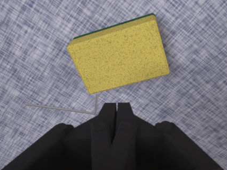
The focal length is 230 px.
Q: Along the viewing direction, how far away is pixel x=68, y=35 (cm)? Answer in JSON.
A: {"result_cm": 23.9}
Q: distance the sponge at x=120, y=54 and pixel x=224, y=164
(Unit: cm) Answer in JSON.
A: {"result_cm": 22.7}
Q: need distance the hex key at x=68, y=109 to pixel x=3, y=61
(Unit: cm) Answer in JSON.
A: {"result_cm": 8.8}
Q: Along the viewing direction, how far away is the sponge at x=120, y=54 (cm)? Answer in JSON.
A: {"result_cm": 21.5}
